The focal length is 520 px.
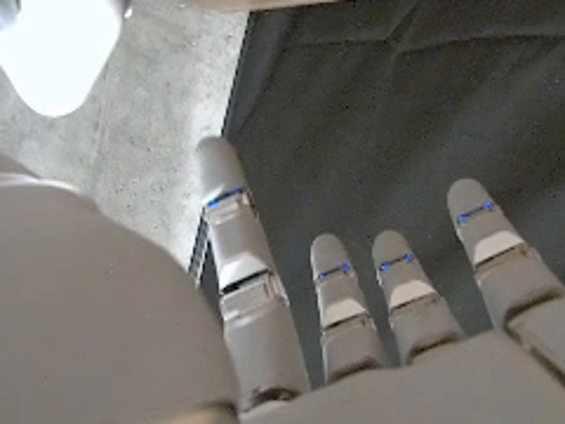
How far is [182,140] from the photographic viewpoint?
902 mm

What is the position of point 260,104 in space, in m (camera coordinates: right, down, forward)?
(-0.032, -0.149, 0.825)

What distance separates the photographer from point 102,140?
32.45 inches

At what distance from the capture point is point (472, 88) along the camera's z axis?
538 mm

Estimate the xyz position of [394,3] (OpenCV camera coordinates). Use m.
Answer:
(0.134, -0.223, 0.627)

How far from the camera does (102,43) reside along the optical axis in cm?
16.3

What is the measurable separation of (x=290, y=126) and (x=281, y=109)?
1.33 inches

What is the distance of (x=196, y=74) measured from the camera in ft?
2.946

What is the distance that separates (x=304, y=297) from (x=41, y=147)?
1.399 ft

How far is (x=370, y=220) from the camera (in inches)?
24.94

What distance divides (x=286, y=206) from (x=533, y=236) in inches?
14.36

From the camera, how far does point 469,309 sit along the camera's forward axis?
52.2 cm

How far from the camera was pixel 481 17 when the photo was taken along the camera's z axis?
0.535 m

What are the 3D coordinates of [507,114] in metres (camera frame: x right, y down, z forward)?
(0.220, -0.086, 0.506)

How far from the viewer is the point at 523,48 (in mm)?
498
